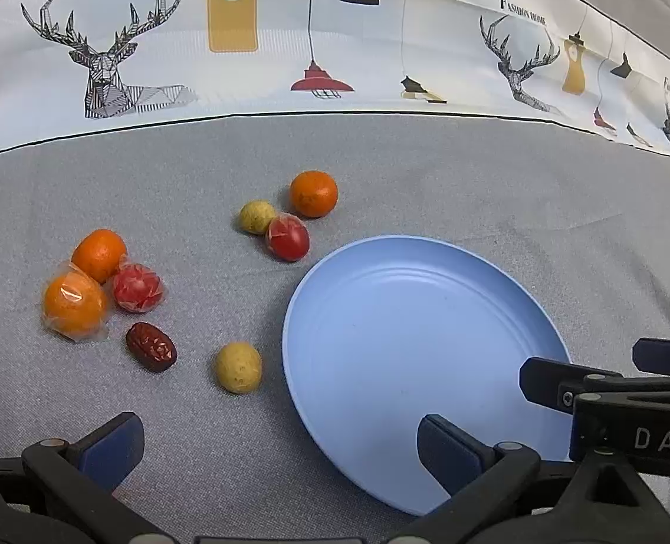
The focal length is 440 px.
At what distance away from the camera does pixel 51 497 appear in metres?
0.063

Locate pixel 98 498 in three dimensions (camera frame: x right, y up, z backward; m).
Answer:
(-0.042, -0.040, -0.063)

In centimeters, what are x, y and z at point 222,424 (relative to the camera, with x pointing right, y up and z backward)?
(-6.0, -8.2, -22.1)

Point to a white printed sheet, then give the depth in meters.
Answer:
(273, 37), 0.496 meters

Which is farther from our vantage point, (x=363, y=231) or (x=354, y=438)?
(x=363, y=231)

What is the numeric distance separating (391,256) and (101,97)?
14.29 inches

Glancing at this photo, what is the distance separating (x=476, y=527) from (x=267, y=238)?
0.268 meters

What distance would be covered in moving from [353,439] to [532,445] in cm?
11.8

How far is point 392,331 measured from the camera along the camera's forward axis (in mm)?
285

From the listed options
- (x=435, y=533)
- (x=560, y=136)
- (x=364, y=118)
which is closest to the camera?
(x=435, y=533)

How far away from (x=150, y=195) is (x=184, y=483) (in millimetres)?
229

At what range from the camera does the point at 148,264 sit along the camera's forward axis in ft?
0.932

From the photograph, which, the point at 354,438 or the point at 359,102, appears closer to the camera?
the point at 354,438

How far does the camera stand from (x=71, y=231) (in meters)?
0.285

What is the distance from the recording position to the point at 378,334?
28.1 centimetres

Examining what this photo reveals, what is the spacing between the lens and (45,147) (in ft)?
1.134

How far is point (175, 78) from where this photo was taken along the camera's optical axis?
0.453 m

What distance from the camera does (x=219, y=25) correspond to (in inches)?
18.28

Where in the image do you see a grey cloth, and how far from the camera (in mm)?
(414, 172), 423 mm
